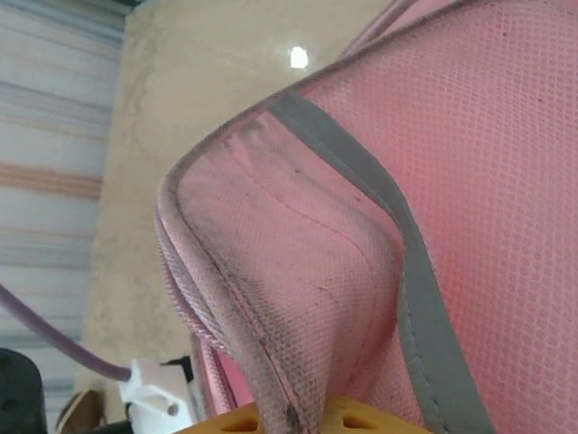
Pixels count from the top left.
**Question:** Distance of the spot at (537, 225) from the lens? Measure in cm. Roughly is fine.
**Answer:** 16 cm from the camera.

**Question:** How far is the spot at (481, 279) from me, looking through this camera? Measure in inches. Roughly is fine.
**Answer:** About 6 in.

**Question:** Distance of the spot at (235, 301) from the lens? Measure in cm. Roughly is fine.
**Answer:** 9 cm from the camera.

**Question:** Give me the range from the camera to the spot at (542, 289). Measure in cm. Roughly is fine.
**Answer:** 15 cm from the camera.

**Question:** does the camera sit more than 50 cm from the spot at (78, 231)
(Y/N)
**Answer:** Y

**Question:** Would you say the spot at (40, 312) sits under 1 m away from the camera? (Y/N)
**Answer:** Y

